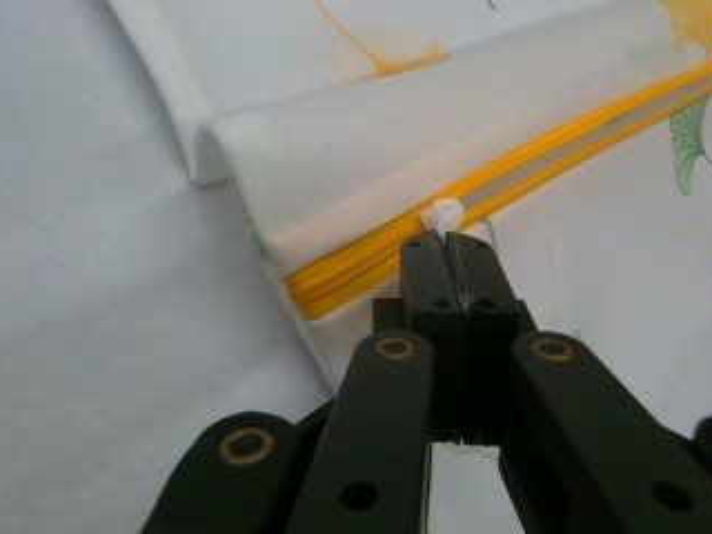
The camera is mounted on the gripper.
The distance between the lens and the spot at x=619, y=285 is 181 mm.
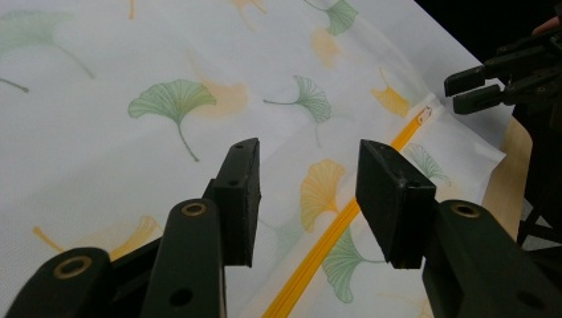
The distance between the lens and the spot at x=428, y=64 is 351 mm.
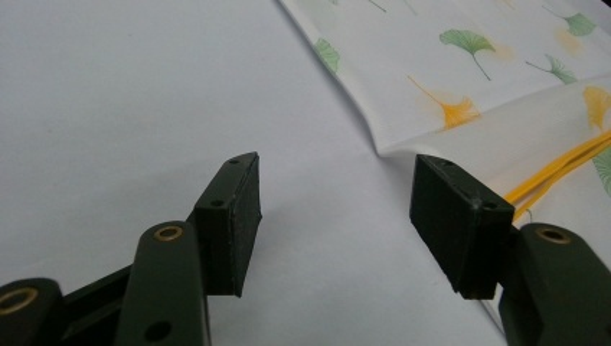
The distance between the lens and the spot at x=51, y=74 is 145 mm.
